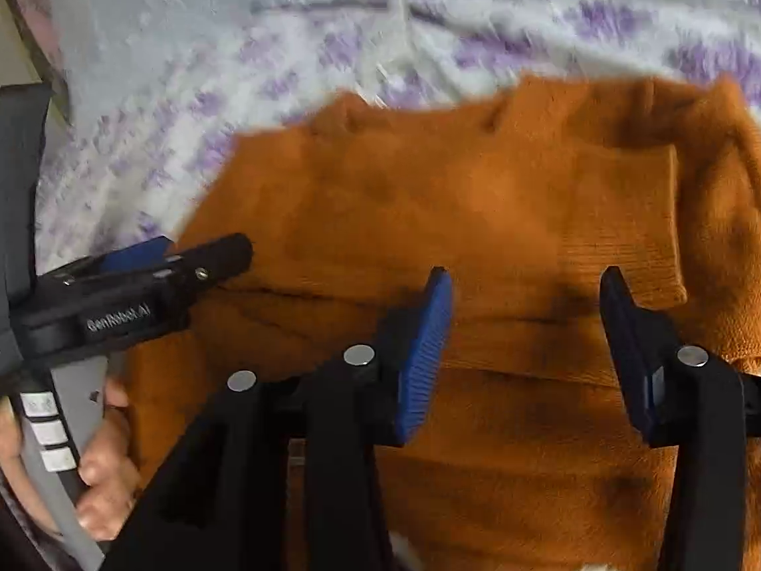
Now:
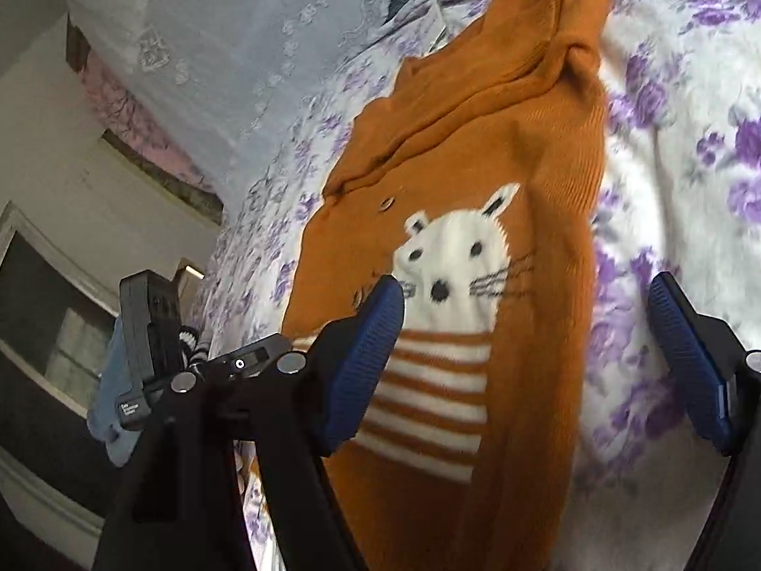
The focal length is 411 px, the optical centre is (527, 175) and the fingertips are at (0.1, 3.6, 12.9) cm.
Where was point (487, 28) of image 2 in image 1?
[509, 136]
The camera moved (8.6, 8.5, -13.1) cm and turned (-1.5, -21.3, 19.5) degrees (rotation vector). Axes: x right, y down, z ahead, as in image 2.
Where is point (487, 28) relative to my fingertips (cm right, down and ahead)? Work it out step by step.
In image 1: (509, 136)
Lens distortion: small
With the camera's turn undone = (509, 136) rotated by (1.5, 21.3, -19.5) degrees = (649, 105)
Shift in x = 649 - 487 = 162 px
Pixels from centre = 649 - 527 = 122 px
Depth = (focal length * move right - pixels from centre * move ahead) / shift = (411 * 8.6 - 122 * (-13.1)) / 162 = (3534.6 - (-1598.2)) / 162 = 5132.8 / 162 = 31.7 cm
Right of the camera ~ -3.3 cm
Down from the camera ~ -11.9 cm
Offset = (right, down, depth) - fingertips = (-3.3, -11.9, 31.7) - (0.1, 3.6, 12.9) = (-3.4, -15.5, 18.8) cm
Would the fingertips close on that exact spot? no
